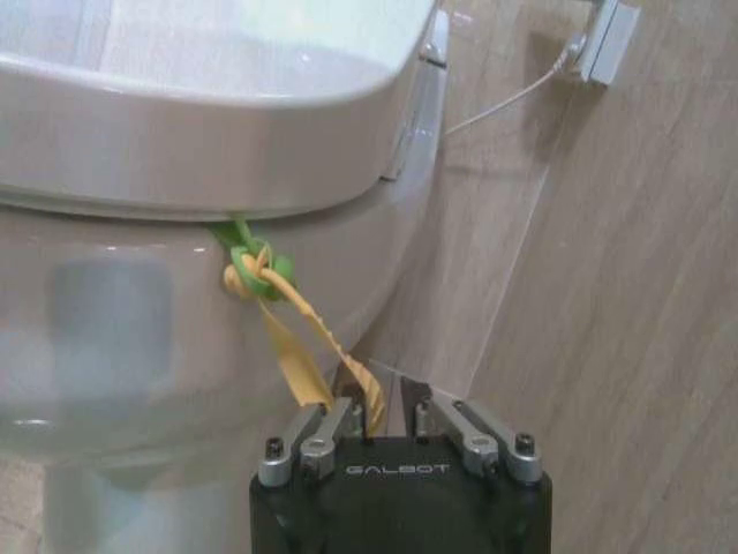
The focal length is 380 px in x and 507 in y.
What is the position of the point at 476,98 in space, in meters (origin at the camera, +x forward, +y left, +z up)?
(0.656, -0.181, 0.241)

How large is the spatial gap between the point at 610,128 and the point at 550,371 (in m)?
0.250

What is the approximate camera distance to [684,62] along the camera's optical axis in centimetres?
38.0

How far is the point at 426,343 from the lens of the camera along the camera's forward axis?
0.729m

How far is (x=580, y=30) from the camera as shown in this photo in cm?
61.5

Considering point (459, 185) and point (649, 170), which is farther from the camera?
point (459, 185)

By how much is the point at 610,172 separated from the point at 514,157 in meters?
0.210

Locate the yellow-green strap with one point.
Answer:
[298,366]

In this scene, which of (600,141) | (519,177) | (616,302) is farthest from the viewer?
(519,177)

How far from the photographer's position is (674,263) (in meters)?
0.317

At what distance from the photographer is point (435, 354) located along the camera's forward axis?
2.390 feet

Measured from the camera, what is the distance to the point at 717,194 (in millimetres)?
293

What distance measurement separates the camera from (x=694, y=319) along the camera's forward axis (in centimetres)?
28.2

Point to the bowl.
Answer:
(172, 335)

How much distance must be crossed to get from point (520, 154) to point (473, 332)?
25.5cm

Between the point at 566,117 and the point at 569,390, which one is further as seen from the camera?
the point at 566,117

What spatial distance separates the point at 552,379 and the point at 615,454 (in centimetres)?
13.0

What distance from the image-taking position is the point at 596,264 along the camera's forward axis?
16.84 inches

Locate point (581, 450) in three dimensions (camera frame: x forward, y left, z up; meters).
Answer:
(0.366, -0.204, -0.124)
